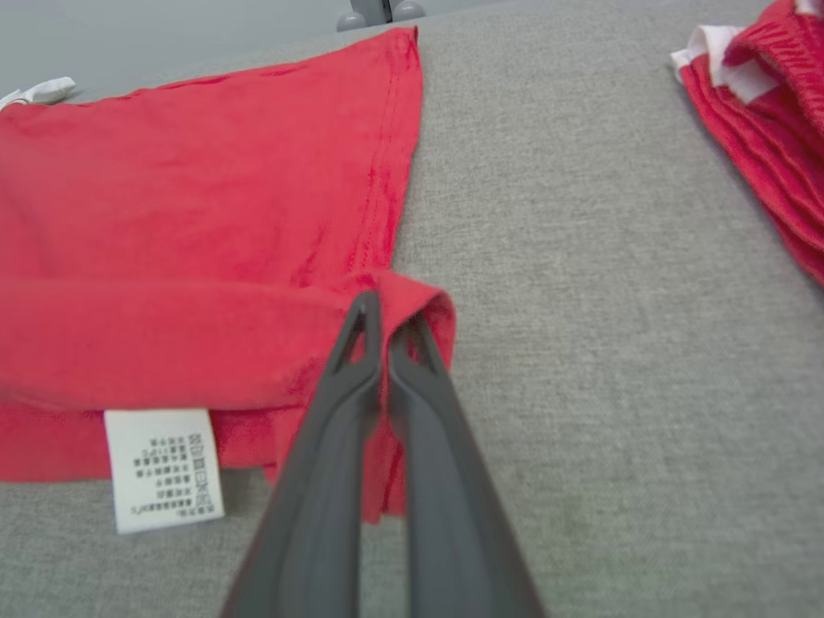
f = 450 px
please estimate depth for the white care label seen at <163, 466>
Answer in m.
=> 0.11 meters.
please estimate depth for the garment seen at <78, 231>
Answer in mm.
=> 198 millimeters.
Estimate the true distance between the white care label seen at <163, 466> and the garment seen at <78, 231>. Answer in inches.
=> 5 inches.
